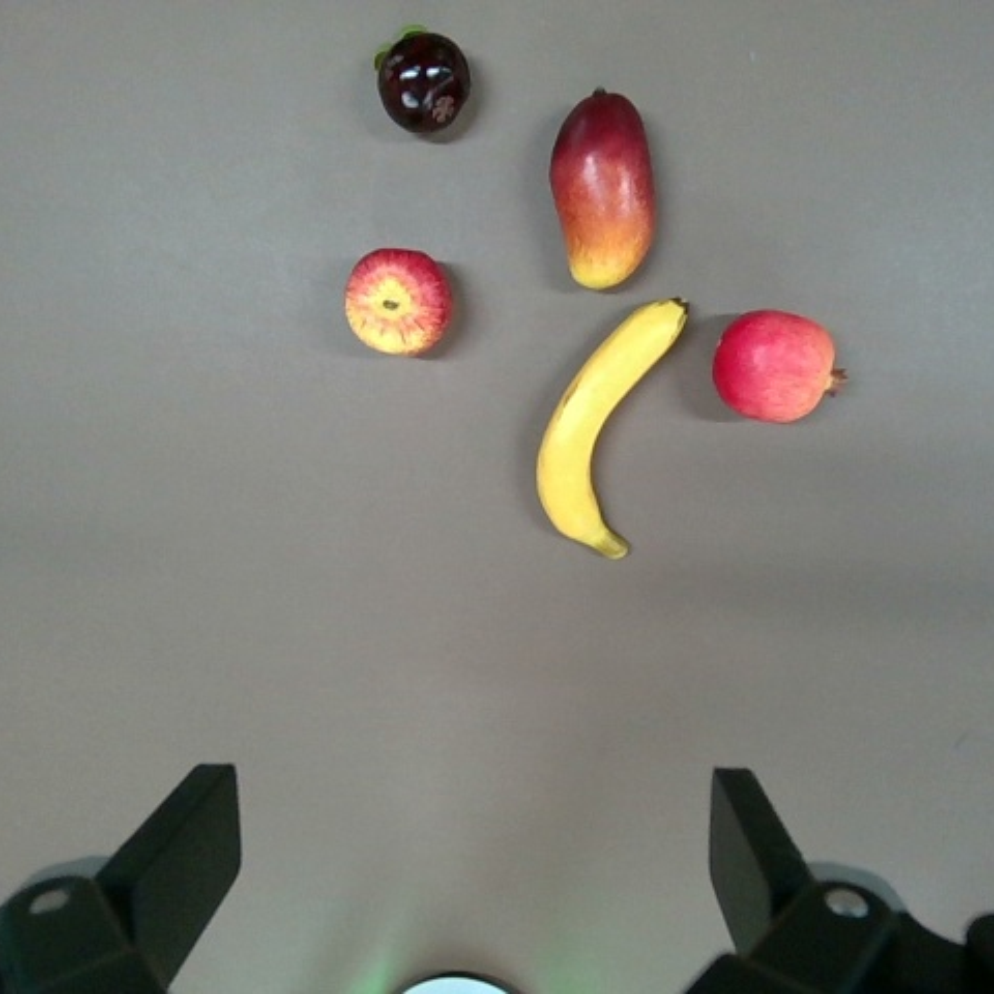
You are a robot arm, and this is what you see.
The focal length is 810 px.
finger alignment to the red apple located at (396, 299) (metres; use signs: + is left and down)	0.07, -0.16
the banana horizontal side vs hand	right
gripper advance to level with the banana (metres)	0.39
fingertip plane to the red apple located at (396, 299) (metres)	0.37
